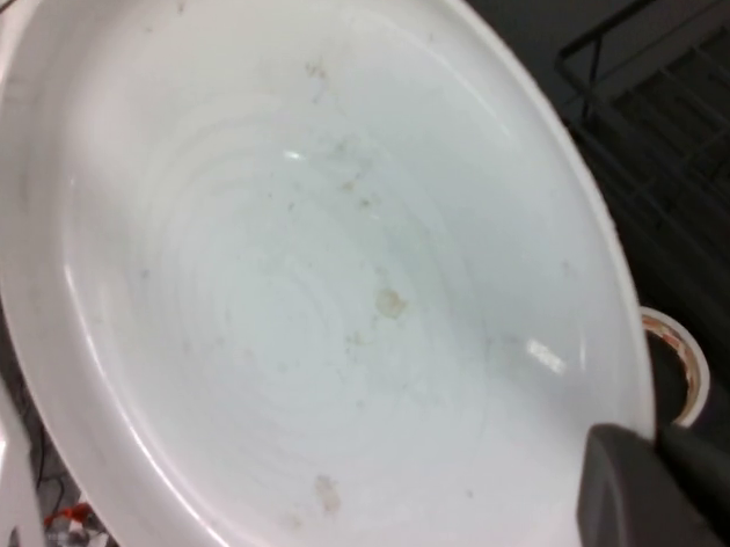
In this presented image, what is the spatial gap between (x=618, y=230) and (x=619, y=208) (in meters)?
0.01

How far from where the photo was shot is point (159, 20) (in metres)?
0.17

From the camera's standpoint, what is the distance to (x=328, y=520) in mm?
194

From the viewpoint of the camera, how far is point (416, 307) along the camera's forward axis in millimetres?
157

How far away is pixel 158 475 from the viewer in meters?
0.23

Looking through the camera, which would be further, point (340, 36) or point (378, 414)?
point (378, 414)

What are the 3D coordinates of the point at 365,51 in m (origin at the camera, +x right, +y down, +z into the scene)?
(0.000, -0.044, 0.142)

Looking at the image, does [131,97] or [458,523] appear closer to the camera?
[458,523]

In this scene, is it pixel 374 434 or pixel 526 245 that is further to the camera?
pixel 374 434

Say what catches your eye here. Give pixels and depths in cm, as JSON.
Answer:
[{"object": "plate", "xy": [306, 284], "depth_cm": 17.7}]

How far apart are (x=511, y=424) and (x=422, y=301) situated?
32mm

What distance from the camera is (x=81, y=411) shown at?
22.4cm

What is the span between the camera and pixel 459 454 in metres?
0.16

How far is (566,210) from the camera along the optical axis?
121 millimetres

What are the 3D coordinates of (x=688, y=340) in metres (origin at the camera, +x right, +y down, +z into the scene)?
(0.207, 0.043, 0.454)

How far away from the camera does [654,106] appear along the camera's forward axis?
507mm

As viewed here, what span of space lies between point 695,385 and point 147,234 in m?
0.37

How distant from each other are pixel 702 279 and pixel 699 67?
160 millimetres
